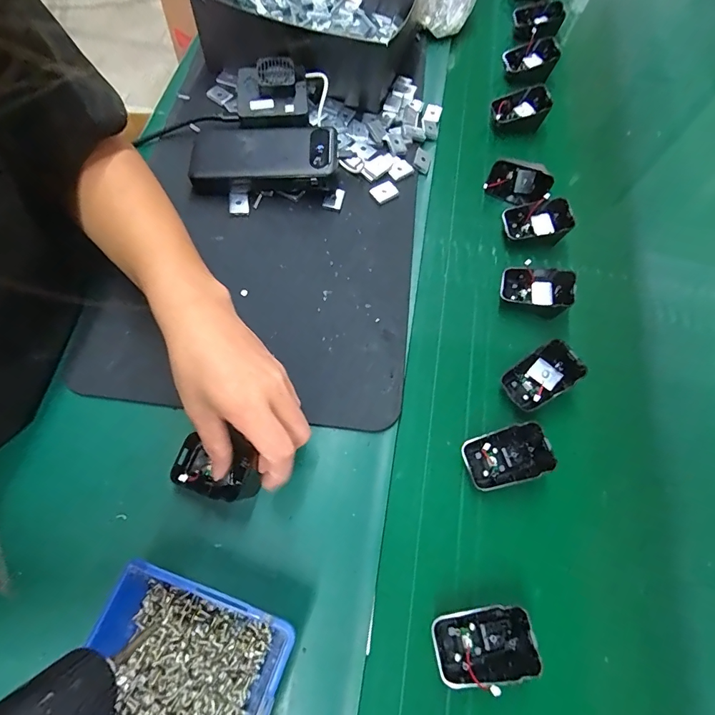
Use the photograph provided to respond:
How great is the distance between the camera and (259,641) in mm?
289

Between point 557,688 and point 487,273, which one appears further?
point 487,273

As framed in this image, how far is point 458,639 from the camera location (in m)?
0.300

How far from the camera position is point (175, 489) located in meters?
0.332

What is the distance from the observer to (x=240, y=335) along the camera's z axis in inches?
11.78

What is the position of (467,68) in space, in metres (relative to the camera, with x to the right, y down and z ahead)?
(0.165, -0.433, 0.607)

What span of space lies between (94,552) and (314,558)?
16.5 centimetres

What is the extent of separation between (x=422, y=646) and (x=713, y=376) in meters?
0.382

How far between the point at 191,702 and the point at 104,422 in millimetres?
218

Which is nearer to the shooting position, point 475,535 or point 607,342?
point 475,535

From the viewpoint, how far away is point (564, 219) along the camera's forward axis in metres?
0.436

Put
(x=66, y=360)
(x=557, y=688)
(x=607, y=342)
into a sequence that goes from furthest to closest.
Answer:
(x=607, y=342)
(x=66, y=360)
(x=557, y=688)

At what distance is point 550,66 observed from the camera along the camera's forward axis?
534mm

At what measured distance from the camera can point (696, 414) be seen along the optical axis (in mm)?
395

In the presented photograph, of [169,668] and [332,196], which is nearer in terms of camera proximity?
[169,668]

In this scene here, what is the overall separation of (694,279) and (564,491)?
288 millimetres

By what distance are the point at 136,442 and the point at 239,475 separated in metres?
0.100

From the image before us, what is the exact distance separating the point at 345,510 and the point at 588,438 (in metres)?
0.247

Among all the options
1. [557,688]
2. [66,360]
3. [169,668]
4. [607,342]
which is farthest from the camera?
[607,342]

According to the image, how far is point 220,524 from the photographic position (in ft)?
1.064

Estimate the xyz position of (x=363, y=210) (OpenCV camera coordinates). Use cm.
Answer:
(0.7, -16.3, 44.9)

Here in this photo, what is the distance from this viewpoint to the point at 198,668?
273 mm

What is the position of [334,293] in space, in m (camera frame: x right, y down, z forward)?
(-0.023, -0.064, 0.405)
